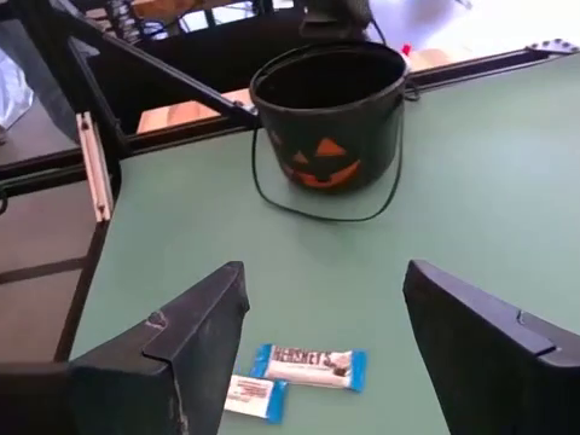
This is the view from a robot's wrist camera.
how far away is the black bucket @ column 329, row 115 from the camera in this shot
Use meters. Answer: 0.38
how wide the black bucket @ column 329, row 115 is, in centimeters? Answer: 15
